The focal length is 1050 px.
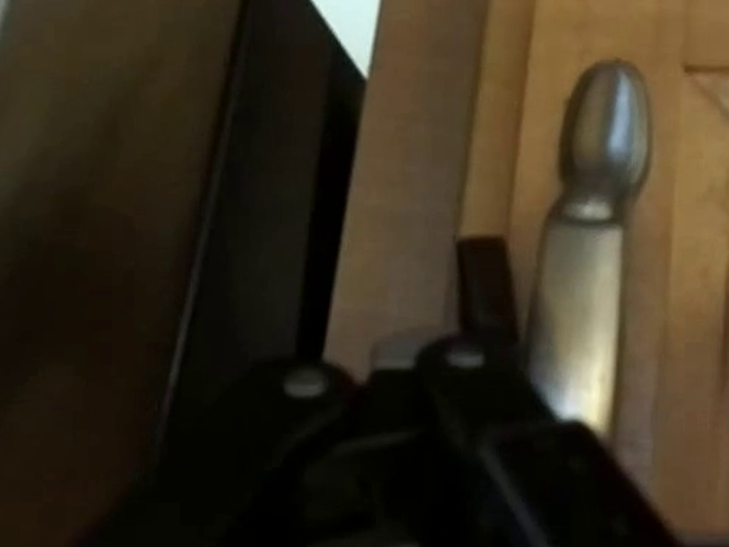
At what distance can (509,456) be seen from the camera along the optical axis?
9.8 centimetres

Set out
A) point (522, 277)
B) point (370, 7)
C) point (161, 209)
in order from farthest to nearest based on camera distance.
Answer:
1. point (370, 7)
2. point (522, 277)
3. point (161, 209)

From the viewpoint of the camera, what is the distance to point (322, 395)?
0.385 feet

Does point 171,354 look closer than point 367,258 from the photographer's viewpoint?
Yes

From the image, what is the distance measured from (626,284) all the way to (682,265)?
0.033 feet

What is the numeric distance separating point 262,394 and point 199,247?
2.07 inches

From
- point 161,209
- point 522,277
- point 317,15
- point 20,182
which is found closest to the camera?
point 20,182

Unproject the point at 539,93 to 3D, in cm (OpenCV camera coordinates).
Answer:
(3.1, -3.2, 18.2)

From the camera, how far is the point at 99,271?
141mm

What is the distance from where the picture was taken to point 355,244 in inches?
8.13

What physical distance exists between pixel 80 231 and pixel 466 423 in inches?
2.27

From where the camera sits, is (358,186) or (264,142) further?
(358,186)

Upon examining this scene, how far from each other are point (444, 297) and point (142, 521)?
104mm

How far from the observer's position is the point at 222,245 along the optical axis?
0.172m

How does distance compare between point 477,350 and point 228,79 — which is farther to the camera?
point 228,79

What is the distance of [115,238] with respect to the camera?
143mm

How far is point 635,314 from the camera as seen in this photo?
0.547 feet

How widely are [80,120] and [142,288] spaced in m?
0.027

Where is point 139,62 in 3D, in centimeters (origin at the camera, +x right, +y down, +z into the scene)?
(-3.0, -2.9, 14.5)

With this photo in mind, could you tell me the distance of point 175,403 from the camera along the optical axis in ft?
0.531

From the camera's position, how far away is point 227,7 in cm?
16.6

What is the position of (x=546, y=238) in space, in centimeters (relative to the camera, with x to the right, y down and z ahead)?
(2.7, -0.5, 15.4)

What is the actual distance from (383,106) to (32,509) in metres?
0.110
